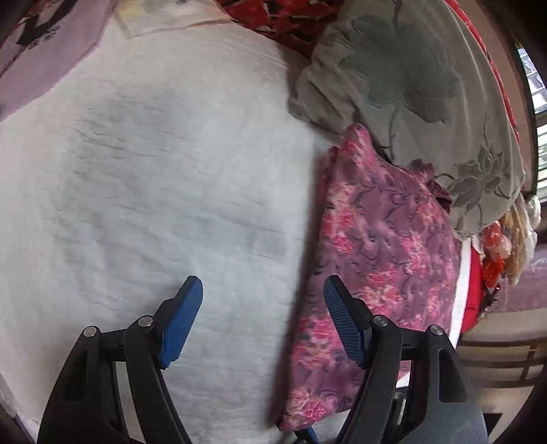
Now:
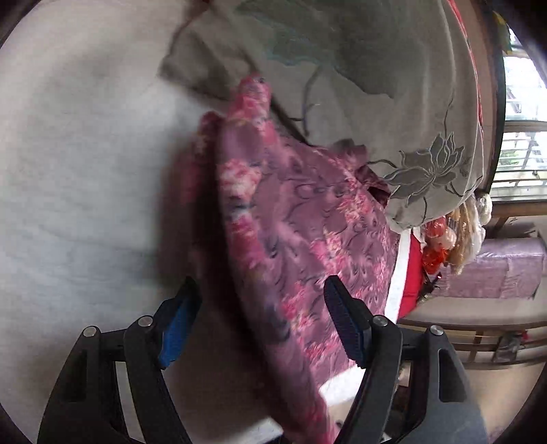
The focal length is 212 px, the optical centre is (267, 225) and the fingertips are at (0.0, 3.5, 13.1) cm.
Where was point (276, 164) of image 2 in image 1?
[377, 180]
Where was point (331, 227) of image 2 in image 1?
[414, 228]
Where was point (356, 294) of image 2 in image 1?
[433, 288]
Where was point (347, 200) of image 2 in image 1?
[423, 206]
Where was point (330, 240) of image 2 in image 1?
[414, 238]
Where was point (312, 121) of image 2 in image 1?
[395, 148]
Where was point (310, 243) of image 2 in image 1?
[399, 237]
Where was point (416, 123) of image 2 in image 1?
[464, 140]
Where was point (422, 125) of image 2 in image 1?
[468, 140]
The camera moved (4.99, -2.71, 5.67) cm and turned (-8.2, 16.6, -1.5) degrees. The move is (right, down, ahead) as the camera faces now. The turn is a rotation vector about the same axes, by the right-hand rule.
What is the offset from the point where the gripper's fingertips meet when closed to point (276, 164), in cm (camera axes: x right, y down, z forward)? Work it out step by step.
Same point in image 1: (377, 180)
Lens distortion: too large to triangulate
Estimated depth ≈ 14.4 cm
Right of the camera ≈ 0.6 cm
Down from the camera ≈ -4.3 cm
Offset = (right, down, depth) - fingertips = (0.6, -4.3, 14.4) - (0.0, 3.5, 13.1) = (0.6, -7.8, 1.3) cm
If I closed now, would that point be between the fingertips? no
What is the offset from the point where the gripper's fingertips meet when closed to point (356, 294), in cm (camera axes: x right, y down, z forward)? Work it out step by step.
Same point in image 1: (433, 288)
Lens distortion: too large to triangulate
Estimated depth ≈ 23.7 cm
Right of the camera ≈ 11.1 cm
Down from the camera ≈ 8.6 cm
Offset = (right, down, depth) - fingertips = (11.1, 8.6, 23.7) - (0.0, 3.5, 13.1) = (11.1, 5.1, 10.6) cm
If I closed now, would that point be between the fingertips? no
